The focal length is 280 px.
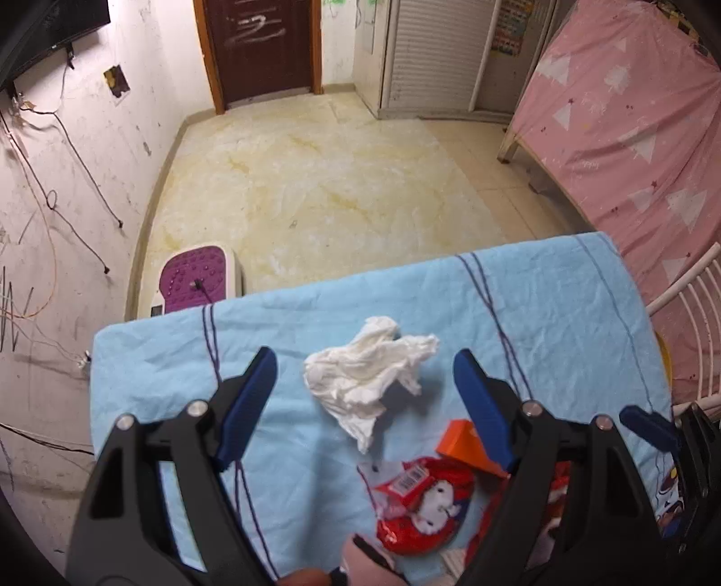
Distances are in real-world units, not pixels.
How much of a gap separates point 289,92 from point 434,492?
250.1cm

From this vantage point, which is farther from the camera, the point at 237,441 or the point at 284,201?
the point at 284,201

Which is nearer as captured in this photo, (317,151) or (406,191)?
(406,191)

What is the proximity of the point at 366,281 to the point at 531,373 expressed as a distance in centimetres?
14.5

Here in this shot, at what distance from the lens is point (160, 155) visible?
126.1 centimetres

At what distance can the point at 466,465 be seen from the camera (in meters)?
0.13

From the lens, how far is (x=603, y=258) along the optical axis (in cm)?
23.4

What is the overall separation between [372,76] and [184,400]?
2015 mm

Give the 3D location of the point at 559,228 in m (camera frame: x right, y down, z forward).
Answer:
(1.148, -0.331, 1.320)

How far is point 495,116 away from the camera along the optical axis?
5.998 feet

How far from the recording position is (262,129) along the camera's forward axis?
1600mm

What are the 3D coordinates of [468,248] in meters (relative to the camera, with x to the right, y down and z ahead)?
(0.468, -0.163, 1.193)

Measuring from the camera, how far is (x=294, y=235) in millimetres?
1168

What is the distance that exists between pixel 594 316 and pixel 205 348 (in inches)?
13.18

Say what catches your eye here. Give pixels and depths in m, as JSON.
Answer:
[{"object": "crumpled tissue", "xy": [367, 376], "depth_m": 0.145}]

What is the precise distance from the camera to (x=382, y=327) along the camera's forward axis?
16.7cm

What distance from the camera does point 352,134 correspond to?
5.184 feet

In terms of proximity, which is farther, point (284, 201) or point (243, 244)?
point (284, 201)
